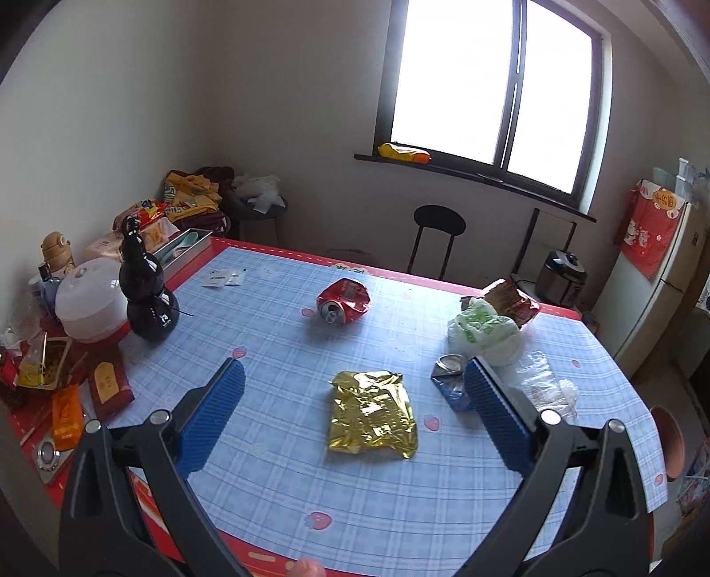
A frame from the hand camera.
- If a tool sweeps the crushed red can located at (343,302) rightward in the camera image, does the crushed red can located at (343,302) get closer to the crushed blue can located at (450,382)?
- yes
- Viewed from the camera, which direction does the crumpled gold foil wrapper move if it trades places with the black gourd bottle located at (149,292): right or left?
- left
- To slide the white-green bag located at (483,332) away from the centre of the photo, which side of it should you push on, right or left?
- left
- If the photo is rotated 180 degrees, on which side of the black gourd bottle located at (149,292) does the crushed blue can located at (450,382) appear, right or left?
- left
